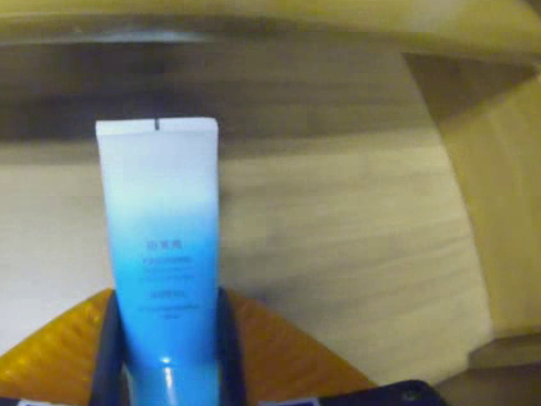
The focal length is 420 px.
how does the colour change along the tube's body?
It fades from white at the flat crimped end to bright blue toward the other end.
From where this photo was taken, how far away is point <349, 9>, in centimeters?
13.3 centimetres
Determine whether the white-to-blue tube located at <159, 252> is located at a distance greater than 20 centimetres from the camera.
no
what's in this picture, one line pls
A blue and white squeeze tube between a gripper's orange and black fingers, against a wooden surface with raised edges.
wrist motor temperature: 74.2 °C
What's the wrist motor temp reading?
74.2 °C
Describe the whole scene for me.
A white and blue squeeze tube is at the gripper, with orange and black gripper parts around its lower end. Behind it is a light wood-grain surface, with yellowish-brown wooden edges along the top and right. The image is somewhat blurry.
